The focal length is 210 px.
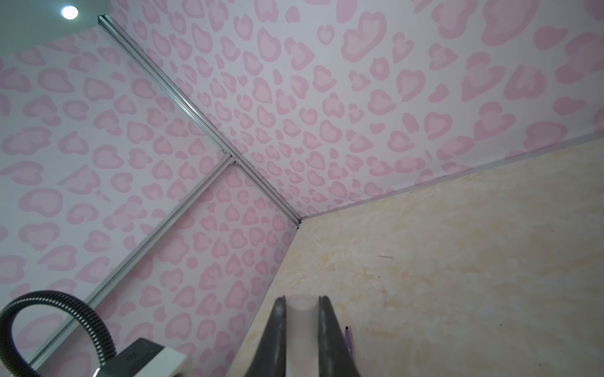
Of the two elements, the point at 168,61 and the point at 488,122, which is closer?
the point at 488,122

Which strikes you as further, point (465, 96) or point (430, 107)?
point (430, 107)

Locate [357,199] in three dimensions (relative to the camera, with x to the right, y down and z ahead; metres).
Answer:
(0.204, 0.034, 0.750)

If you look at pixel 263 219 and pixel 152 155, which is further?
pixel 263 219

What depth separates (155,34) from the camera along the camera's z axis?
670 millimetres

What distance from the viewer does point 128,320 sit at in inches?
22.45

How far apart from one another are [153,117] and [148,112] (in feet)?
0.058

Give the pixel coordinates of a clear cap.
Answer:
(301,326)

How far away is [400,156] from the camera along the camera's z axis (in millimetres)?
578

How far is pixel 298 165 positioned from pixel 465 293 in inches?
22.29

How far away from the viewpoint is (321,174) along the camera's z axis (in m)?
0.751

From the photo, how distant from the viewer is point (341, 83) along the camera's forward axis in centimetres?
52.4

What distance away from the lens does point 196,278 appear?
0.694 metres

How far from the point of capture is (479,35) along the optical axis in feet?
1.210

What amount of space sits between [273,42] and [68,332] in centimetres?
79.3

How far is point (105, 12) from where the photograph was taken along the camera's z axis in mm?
677

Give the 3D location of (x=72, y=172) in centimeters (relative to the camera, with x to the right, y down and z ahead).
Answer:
(-61.5, -4.3, 57.0)

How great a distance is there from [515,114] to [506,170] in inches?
4.03
